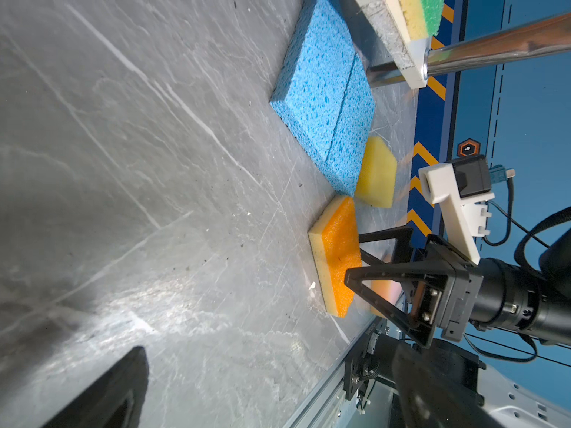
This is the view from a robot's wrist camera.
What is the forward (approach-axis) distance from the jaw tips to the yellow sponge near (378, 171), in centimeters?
24.9 cm
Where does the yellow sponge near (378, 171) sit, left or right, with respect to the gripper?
Right
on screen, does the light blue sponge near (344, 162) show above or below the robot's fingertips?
Above
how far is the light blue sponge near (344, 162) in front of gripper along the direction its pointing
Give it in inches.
7.5 in
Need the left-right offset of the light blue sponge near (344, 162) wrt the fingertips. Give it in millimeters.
78 mm right
